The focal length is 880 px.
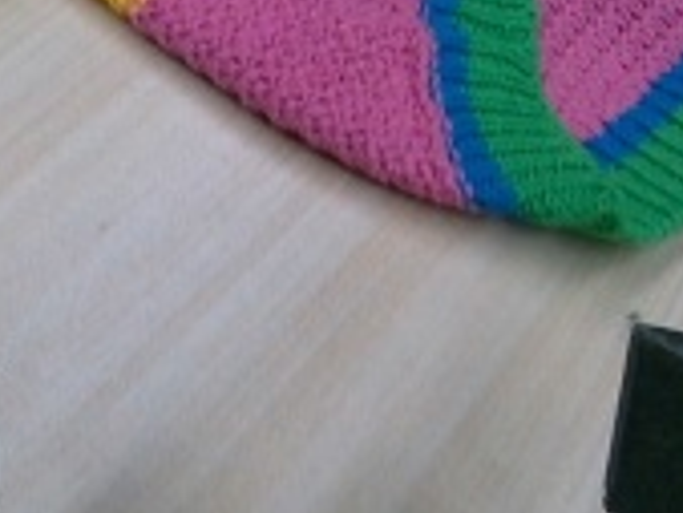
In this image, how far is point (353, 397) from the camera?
0.447 ft

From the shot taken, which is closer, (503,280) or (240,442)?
(240,442)

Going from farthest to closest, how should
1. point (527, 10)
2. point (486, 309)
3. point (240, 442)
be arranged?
point (527, 10) > point (486, 309) > point (240, 442)

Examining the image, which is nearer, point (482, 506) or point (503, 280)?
point (482, 506)

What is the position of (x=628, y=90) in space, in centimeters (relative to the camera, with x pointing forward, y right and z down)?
(17.7, 5.3, -3.1)

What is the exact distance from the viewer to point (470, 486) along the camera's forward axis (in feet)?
0.435

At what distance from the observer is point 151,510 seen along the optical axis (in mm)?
121

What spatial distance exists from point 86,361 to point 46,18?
0.072 m

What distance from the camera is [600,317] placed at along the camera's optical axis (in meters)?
0.154

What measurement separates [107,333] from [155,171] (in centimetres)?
3.2

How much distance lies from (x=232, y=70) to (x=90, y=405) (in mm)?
66

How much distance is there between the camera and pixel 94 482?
0.121 metres

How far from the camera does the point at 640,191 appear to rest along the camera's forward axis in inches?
6.37

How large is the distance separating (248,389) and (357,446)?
0.019m

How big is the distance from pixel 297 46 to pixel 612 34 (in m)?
0.064

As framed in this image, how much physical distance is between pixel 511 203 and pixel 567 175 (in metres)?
0.012

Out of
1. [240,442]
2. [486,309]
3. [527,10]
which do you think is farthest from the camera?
[527,10]

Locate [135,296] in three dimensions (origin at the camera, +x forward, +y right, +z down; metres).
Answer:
(0.138, -0.033, 0.006)

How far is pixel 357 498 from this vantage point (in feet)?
0.421

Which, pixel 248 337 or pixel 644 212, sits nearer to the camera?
pixel 248 337

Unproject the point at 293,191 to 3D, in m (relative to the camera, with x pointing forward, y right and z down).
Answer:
(0.154, -0.009, -0.011)

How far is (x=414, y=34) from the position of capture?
0.168 metres

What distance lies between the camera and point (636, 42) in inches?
7.23
